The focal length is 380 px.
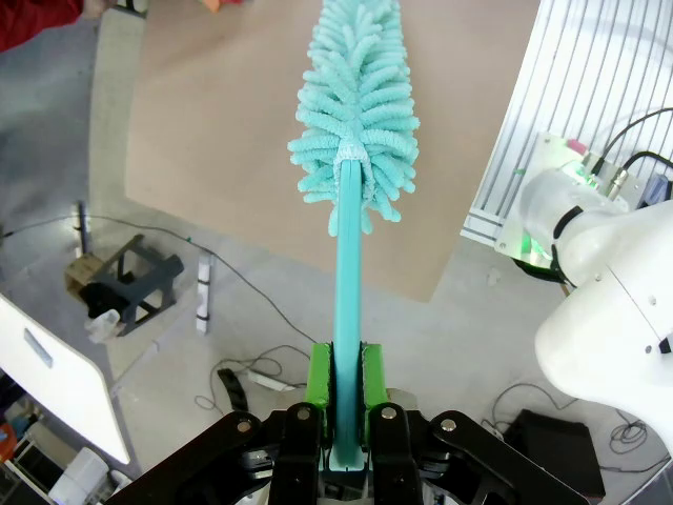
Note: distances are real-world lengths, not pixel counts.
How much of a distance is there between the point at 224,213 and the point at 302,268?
1050mm

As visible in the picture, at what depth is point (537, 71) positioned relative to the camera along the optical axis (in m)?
0.534

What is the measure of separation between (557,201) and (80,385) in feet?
4.644

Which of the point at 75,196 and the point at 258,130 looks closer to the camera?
the point at 258,130

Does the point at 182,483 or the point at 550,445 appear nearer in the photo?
the point at 182,483

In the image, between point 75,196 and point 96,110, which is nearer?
point 96,110

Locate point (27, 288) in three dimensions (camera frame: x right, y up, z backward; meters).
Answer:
(-2.597, -0.239, -2.364)

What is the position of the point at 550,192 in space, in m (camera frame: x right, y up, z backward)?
(0.322, 0.106, -0.532)

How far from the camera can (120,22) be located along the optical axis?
1.337 meters

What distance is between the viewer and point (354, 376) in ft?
0.442

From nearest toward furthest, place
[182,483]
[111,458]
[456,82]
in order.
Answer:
1. [182,483]
2. [456,82]
3. [111,458]

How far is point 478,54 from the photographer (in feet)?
1.426

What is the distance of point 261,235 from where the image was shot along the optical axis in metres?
0.619

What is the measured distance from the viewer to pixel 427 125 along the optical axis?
49.2 cm

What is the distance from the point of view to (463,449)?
9.1 centimetres

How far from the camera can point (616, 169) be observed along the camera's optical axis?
52.2cm

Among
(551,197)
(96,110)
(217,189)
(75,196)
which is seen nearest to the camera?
(551,197)

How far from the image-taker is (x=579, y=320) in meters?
0.320

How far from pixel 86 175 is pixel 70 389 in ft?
4.035

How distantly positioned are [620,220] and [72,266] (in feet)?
7.824

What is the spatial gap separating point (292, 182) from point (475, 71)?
1.018 ft

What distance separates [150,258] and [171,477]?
1.906m

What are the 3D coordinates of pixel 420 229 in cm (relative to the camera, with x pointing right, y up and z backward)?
(11.3, 4.4, -55.8)
